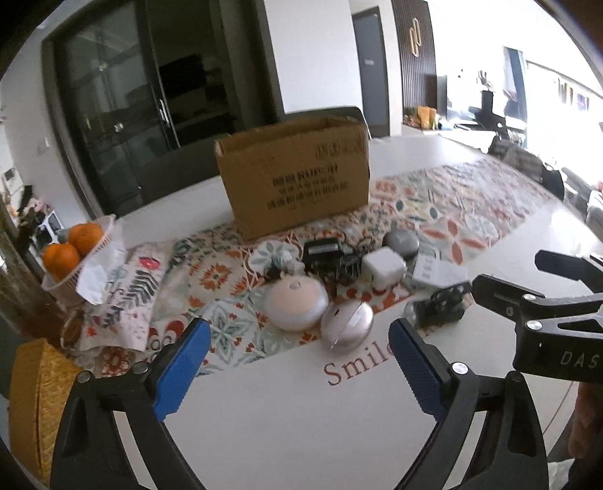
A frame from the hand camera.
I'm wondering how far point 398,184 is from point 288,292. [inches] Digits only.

15

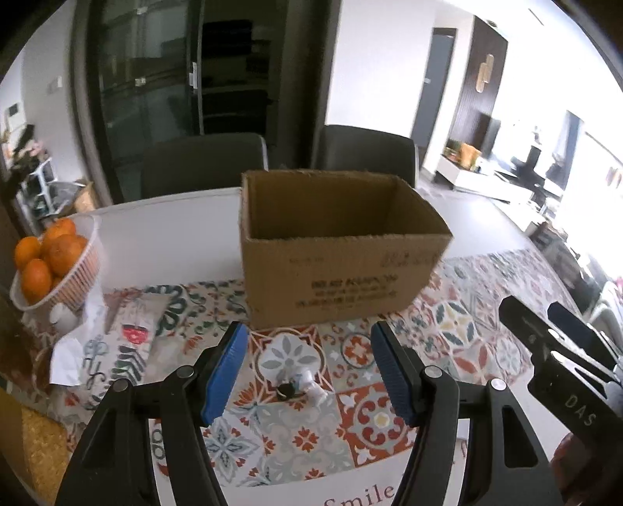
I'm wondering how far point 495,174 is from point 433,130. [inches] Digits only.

41

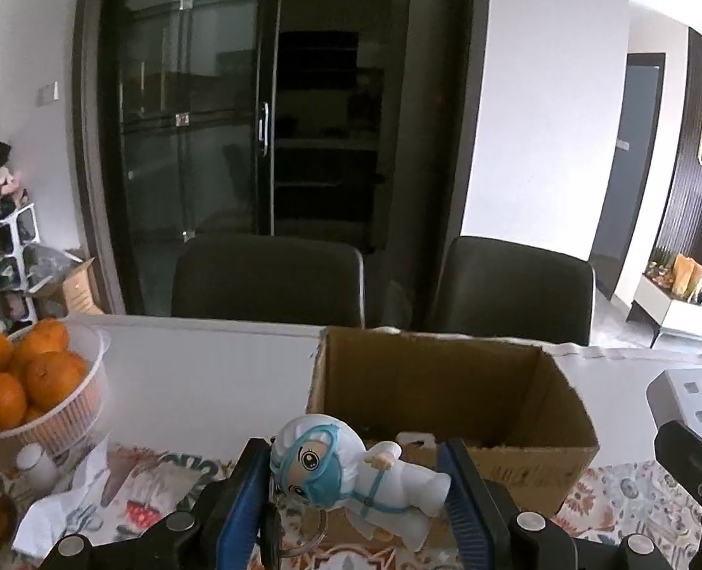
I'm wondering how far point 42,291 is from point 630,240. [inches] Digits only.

146

